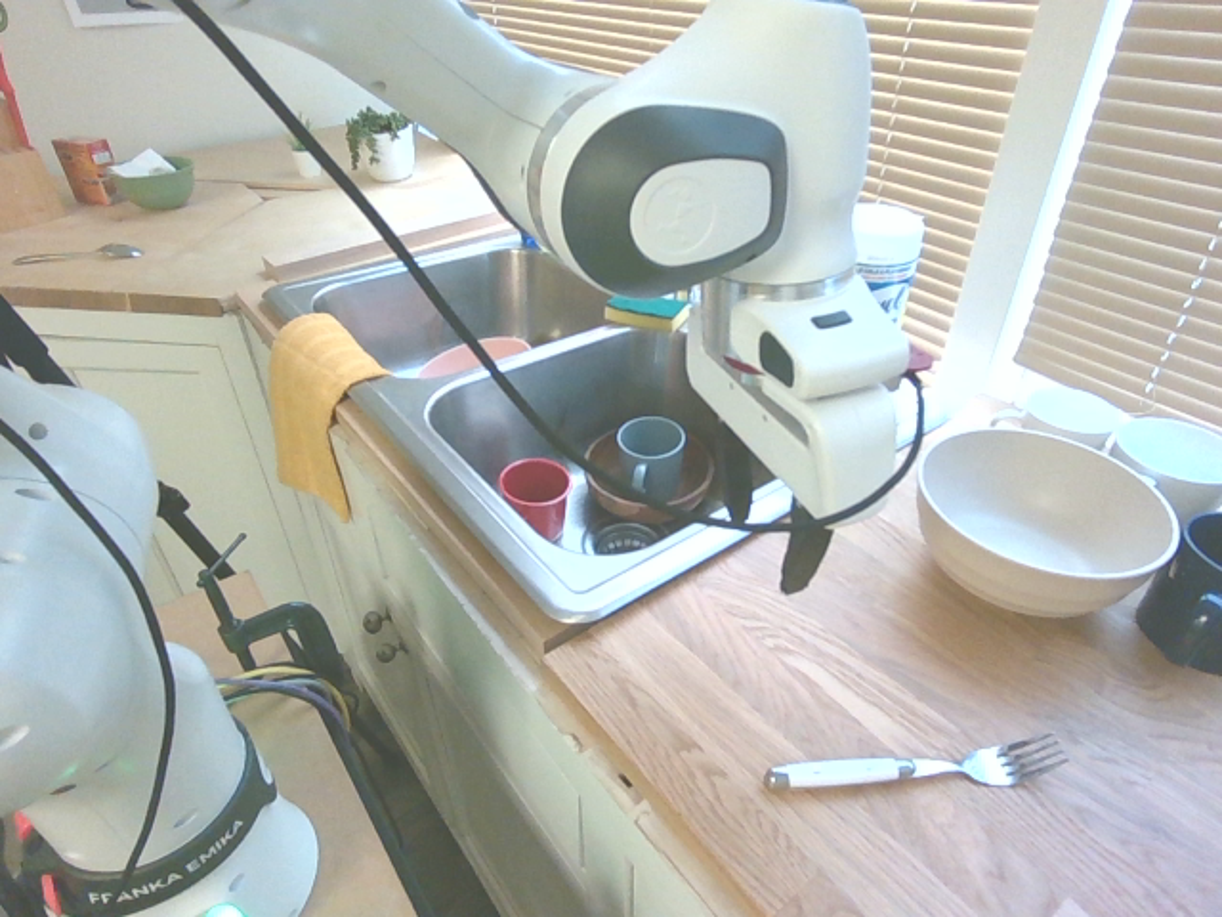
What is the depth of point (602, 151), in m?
0.317
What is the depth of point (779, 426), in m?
0.440
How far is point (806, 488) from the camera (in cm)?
42.5
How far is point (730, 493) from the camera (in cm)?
56.4
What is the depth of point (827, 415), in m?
0.382
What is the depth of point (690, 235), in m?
0.336
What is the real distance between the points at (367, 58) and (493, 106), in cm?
6.7
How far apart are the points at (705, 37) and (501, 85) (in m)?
0.115
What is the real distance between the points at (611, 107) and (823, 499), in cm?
22.3
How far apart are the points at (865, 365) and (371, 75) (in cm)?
27.8
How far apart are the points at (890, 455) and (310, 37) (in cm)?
34.1
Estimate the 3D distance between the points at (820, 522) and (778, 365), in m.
0.122
